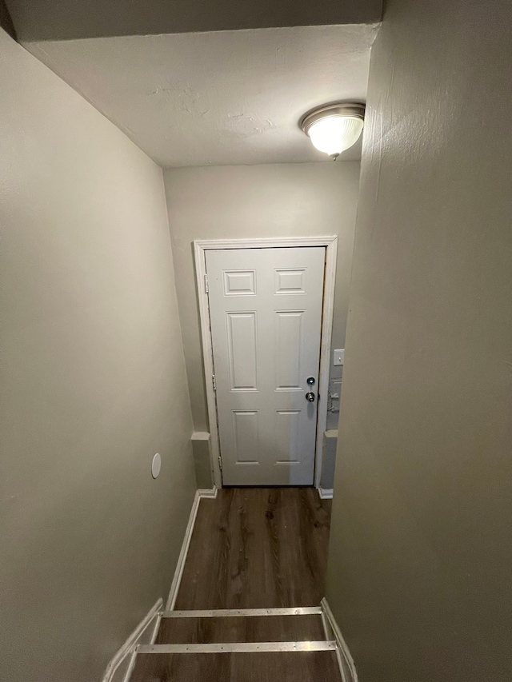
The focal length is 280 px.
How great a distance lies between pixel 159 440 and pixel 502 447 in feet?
5.08

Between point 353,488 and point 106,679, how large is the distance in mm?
1105

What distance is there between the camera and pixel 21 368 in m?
0.70

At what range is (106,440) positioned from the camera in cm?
105

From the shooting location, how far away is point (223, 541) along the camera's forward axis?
2.10 m

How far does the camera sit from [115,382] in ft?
3.70

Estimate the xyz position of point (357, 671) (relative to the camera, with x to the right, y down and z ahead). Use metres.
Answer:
(0.35, 1.15, 0.98)

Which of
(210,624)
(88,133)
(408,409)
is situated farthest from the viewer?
(210,624)

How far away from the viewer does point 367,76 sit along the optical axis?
3.04 feet

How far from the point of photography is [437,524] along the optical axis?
0.52m

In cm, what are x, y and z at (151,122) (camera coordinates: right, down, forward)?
(-43, -91, 117)

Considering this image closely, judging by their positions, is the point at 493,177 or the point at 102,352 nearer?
the point at 493,177

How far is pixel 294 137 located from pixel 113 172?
860mm

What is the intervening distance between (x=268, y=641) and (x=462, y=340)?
1886 mm

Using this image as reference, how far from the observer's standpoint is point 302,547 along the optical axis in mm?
2047

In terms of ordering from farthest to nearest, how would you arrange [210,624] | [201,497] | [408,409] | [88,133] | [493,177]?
[201,497] → [210,624] → [88,133] → [408,409] → [493,177]

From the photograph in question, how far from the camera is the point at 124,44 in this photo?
748 millimetres

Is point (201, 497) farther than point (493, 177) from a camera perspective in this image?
Yes

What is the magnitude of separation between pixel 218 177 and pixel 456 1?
154 cm

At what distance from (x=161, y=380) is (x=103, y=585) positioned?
90cm

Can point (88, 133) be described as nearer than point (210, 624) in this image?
Yes

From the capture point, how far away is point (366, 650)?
901 millimetres

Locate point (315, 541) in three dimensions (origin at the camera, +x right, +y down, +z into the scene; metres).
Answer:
(0.44, 1.49, 2.09)
